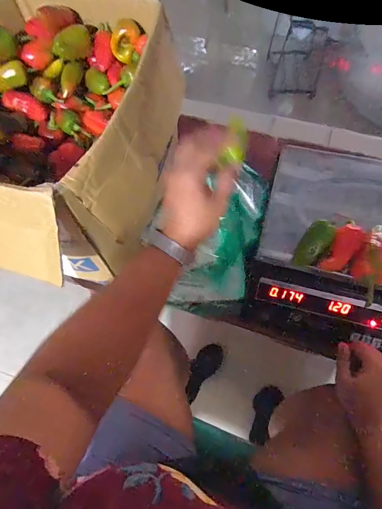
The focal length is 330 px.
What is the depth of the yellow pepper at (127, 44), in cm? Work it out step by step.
Edges: (133, 20), (118, 61)
Physical span ≈ 7.0 cm
Span in pixels = √((133 - 118)² + (61 - 20)²) = 44 px
Depth = focal length × physical span / span in pixels = 330 × 7.0 / 44 = 52.5 cm
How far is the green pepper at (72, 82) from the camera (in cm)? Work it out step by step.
Edges: (78, 61), (63, 98)
Physical span ≈ 6.6 cm
Span in pixels = √((78 - 63)² + (98 - 61)²) = 40 px
Depth = focal length × physical span / span in pixels = 330 × 6.6 / 40 = 54.5 cm
